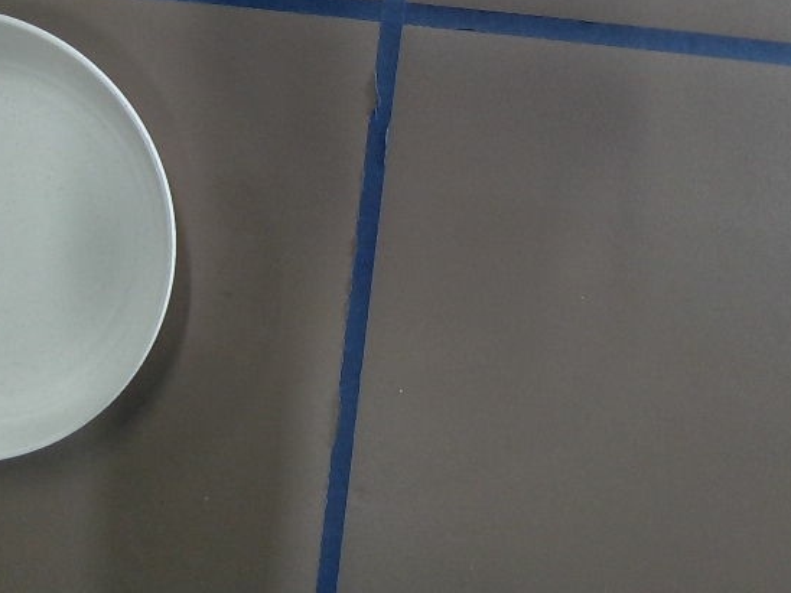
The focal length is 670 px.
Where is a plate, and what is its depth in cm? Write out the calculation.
Position in the image: (45, 218)
Opposite edges: (44, 31), (44, 446)
Apparent size = 446 - 31 = 415 px
Actual size ≈ 19.1 cm
Distance from the camera = focal length · actual size / apparent size = 670 · 19.1 / 415 = 30.8 cm
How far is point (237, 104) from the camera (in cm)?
31.5
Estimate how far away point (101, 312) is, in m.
0.318
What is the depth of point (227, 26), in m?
0.312
